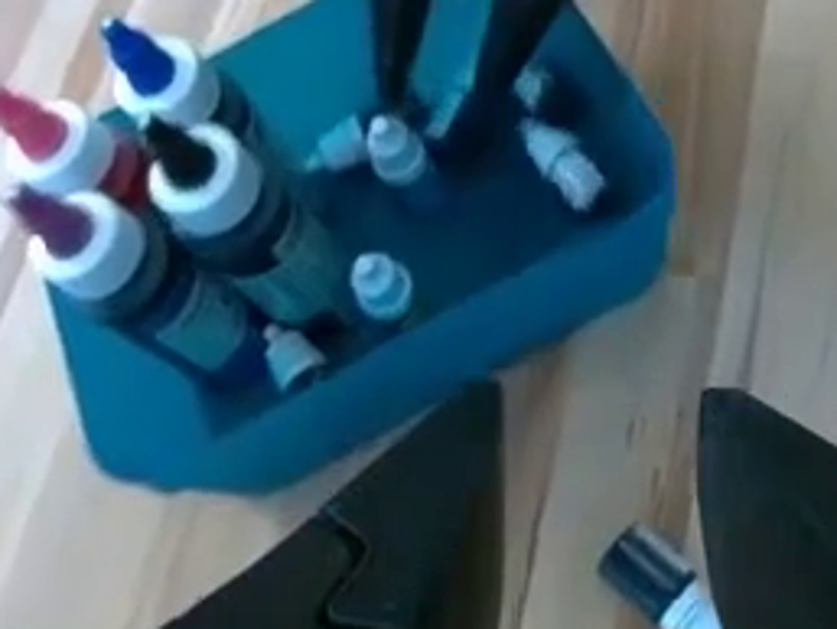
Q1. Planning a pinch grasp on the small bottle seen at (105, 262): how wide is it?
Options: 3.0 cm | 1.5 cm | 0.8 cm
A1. 3.0 cm

